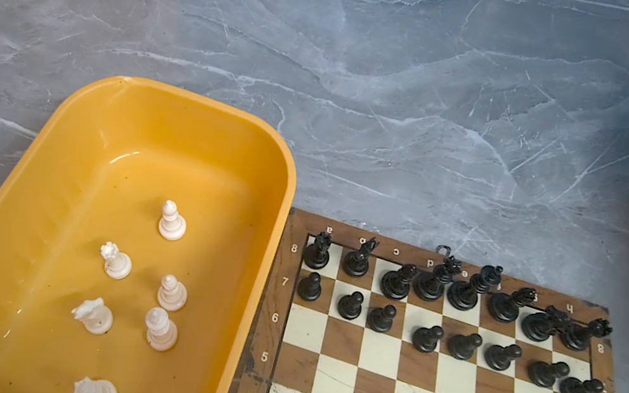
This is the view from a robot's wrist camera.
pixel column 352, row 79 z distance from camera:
0.424 m.
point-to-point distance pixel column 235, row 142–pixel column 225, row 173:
0.033 m.
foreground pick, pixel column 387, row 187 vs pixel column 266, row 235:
Pixel column 266, row 235.
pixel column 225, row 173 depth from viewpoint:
0.329 m.
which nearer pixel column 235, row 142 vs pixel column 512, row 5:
Pixel column 235, row 142.
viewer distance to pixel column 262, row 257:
0.245 m.
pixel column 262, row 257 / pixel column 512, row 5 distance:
0.435 m.
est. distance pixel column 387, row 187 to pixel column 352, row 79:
0.115 m.
